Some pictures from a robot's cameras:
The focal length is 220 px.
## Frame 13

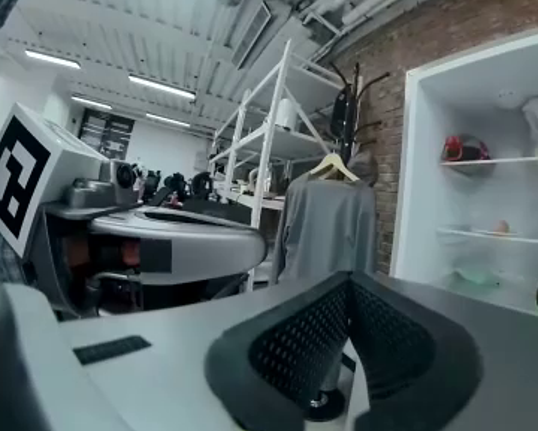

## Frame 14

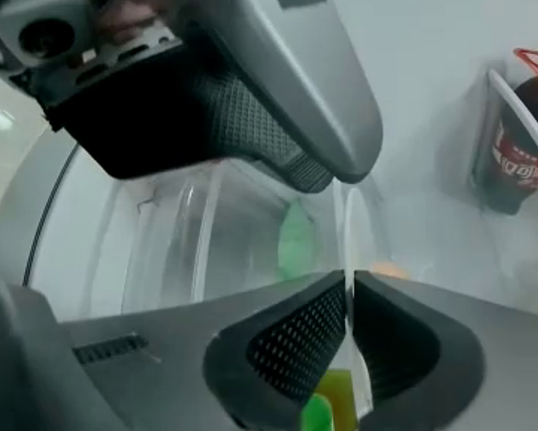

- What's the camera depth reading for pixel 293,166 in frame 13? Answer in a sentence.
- The depth is 88.6 inches.
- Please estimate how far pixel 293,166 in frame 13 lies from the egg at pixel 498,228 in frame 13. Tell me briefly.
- Close to 77.6 inches.
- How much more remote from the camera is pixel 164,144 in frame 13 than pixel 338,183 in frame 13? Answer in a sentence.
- My estimate is 161.7 inches.
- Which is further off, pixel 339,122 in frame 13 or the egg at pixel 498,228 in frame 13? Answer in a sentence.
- Pixel 339,122 in frame 13 is the farther one.
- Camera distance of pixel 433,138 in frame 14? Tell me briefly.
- Estimated at 9.6 inches.
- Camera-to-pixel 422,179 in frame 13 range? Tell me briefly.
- 19.4 inches.
